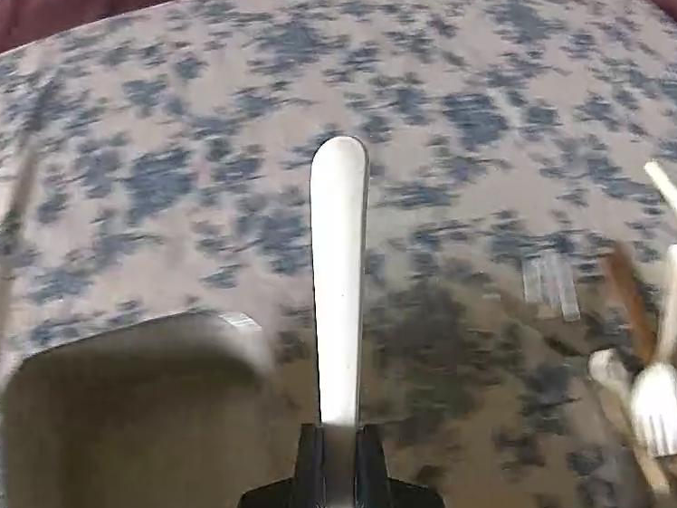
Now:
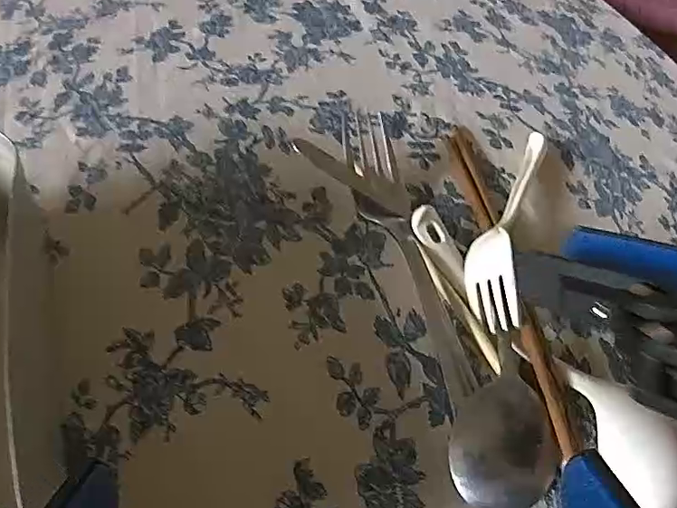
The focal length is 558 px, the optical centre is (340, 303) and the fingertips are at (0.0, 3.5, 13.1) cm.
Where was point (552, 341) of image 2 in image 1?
out of view
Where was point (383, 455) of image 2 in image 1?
out of view
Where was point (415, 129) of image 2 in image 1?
[578, 249]
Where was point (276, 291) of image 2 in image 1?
[486, 435]
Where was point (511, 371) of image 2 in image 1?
[668, 489]
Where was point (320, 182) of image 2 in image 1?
[511, 320]
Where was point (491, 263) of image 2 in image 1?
[657, 395]
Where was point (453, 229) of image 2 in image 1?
[621, 358]
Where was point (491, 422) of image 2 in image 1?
out of view
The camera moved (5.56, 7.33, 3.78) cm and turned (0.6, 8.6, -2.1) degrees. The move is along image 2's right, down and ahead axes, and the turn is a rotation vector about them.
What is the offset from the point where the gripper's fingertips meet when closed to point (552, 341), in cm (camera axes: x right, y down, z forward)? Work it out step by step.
Match in image 1: out of view, so can't triangulate
Estimated depth ≈ 23.4 cm
Right of the camera ≈ 9.4 cm
Down from the camera ≈ 1.7 cm
From the fingertips = (right, down, depth) − fingertips = (9.4, 1.7, 23.4) − (0.0, 3.5, 13.1) = (9.4, -1.8, 10.3) cm
Between the fingers? no
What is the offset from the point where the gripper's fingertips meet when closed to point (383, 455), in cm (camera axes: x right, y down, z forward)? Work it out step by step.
Match in image 1: out of view, so can't triangulate
Estimated depth ≈ 19.4 cm
Right of the camera = (x − centre x) × depth ÷ focal length = (383 − 340) × 19.4 ÷ 558 = 1.5 cm
Down from the camera = (y − centre y) × depth ÷ focal length = (455 − 303) × 19.4 ÷ 558 = 5.3 cm
From the fingertips = (right, down, depth) − fingertips = (1.5, 5.3, 19.4) − (0.0, 3.5, 13.1) = (1.5, 1.8, 6.3) cm
Between the fingers? no
